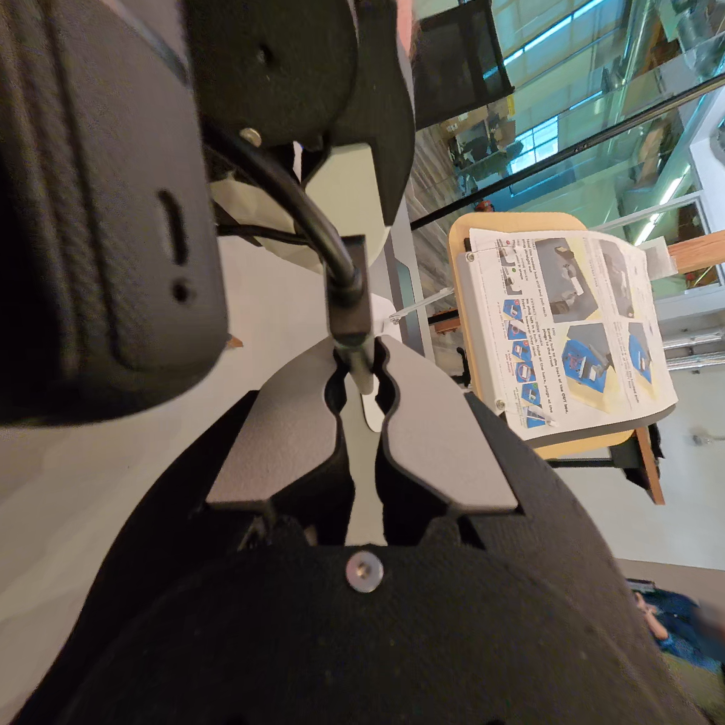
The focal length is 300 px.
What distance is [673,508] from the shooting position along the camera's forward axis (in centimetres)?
341.6

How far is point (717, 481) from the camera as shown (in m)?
3.252

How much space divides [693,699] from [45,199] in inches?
319.92

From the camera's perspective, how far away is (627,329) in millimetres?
452

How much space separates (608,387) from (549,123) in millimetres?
6311

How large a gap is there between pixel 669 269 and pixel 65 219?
1881mm

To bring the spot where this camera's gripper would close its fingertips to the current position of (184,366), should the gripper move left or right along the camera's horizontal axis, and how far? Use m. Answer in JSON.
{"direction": "left", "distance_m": 0.024}

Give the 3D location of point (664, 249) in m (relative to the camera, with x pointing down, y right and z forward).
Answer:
(-0.493, 1.314, 1.322)

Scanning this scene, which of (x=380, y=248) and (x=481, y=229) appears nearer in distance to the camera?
(x=380, y=248)

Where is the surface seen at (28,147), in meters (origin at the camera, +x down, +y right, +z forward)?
(-0.022, -0.034, 0.031)

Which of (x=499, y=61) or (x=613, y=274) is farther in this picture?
(x=499, y=61)

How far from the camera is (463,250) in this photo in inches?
16.20

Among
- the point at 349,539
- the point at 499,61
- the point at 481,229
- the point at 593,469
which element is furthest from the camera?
the point at 593,469

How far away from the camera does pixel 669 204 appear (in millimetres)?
3069

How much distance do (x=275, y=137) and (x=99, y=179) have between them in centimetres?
7.2

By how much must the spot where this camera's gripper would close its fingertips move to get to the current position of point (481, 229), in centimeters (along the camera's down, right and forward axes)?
(-17.5, 16.5, 27.9)

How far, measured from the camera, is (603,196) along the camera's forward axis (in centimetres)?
427.2

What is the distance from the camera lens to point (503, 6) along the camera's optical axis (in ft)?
14.356

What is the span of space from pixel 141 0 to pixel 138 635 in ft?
0.260

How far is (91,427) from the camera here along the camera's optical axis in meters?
0.185

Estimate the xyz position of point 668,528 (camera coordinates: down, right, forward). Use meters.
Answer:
(1.869, 3.450, 3.433)

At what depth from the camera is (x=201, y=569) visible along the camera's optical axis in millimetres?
49

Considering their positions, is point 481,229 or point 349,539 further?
point 481,229

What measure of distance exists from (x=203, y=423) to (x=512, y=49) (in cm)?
737.3

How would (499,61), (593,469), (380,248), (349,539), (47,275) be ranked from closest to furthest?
(47,275) < (380,248) < (349,539) < (499,61) < (593,469)

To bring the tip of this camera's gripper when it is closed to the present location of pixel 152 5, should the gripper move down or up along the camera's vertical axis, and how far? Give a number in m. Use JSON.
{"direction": "up", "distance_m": 0.031}

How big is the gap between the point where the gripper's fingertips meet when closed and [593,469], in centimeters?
480.8
